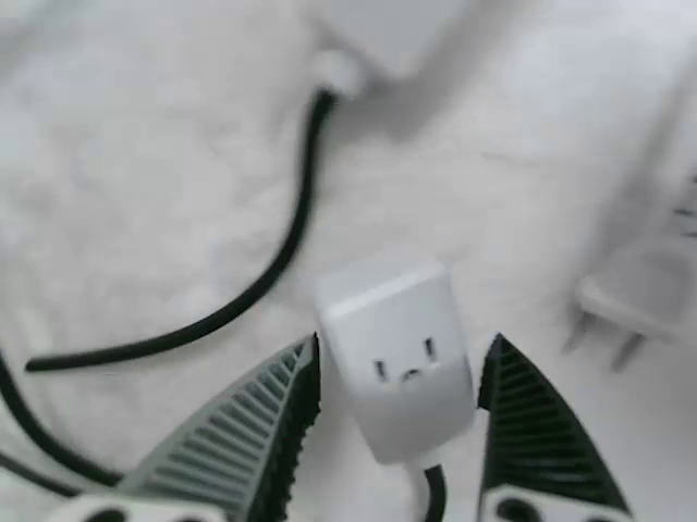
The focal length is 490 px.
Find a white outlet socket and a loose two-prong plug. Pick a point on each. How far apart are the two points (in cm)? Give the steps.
White outlet socket: at (398, 364), depth ≈ 11.0 cm
Loose two-prong plug: at (643, 306), depth ≈ 11.2 cm
Offset across the image ≈ 5.7 cm
Depth offset = 11.2 - 11.0 = 0.2 cm
Distance = √(offset across the image² + depth offset²) = √(5.7² + 0.2²) = 5.7 cm
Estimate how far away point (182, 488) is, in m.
0.080
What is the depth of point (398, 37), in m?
0.096
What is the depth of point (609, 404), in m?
0.136
